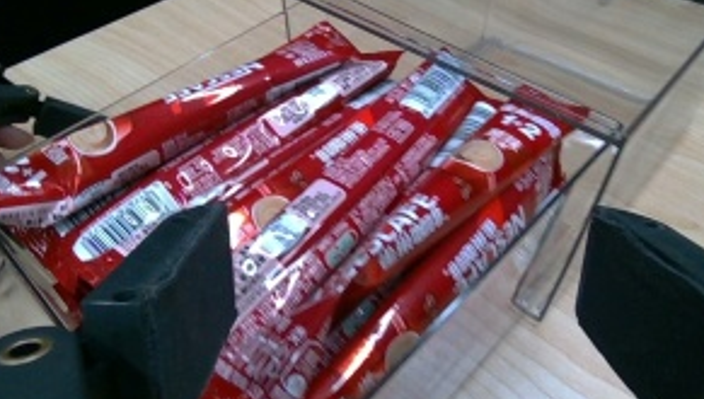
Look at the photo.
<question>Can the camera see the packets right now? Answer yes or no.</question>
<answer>Yes.</answer>
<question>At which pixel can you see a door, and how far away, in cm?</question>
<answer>Not found.</answer>
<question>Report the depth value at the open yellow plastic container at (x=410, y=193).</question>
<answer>Can't see any open yellow plastic container.</answer>
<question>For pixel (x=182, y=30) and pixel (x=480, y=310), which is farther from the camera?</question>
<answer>Pixel (x=182, y=30).</answer>
